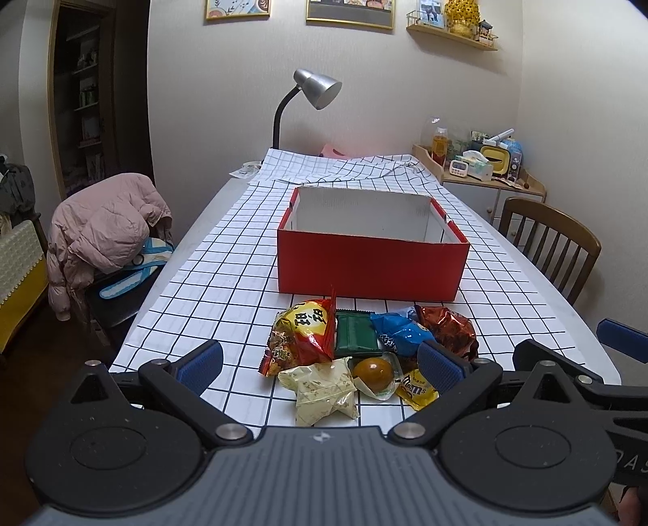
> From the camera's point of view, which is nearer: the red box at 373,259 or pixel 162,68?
red box at 373,259
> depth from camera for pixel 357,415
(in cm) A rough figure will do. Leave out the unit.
28
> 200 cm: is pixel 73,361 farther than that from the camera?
No.
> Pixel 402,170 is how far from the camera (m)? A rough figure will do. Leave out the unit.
1.10
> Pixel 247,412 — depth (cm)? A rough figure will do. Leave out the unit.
28
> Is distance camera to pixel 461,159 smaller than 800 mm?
No.
